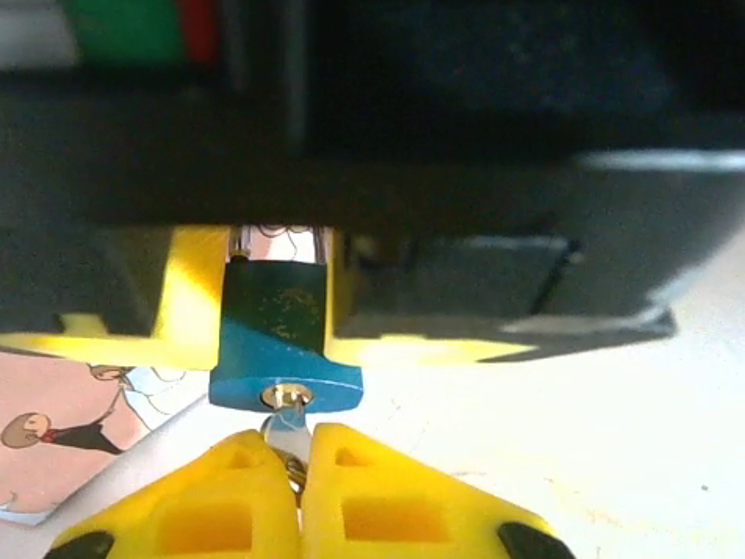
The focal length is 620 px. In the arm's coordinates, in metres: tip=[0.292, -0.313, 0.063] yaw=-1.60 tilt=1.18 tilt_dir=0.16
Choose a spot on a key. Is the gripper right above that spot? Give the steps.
Key: pixel (290, 426)
Going straight down, the gripper lands at: (305, 461)
Error right in the picture: about 0.002 m
Error up in the picture: about 0.001 m
Picture right, in the arm's axes = (cos(yaw), sin(yaw)) = (cos(-1.60), sin(-1.60)) = (-0.029, -1.000)
Picture up, in the arm's axes = (-sin(yaw), cos(yaw)) = (1.000, -0.029)
Move = error right * picture right + error up * picture up = 0.002 * (-0.029, -1.000) + 0.001 * (1.000, -0.029) = (0.001, -0.002) m
Goal = tip + move = (0.292, -0.313) + (0.001, -0.002) = (0.293, -0.315) m
Length of the move = sqrt(0.001^2 + (-0.002)^2) = 0.002 m
Lined up (within 0.02 m)? 0.002 < 0.02, so yes
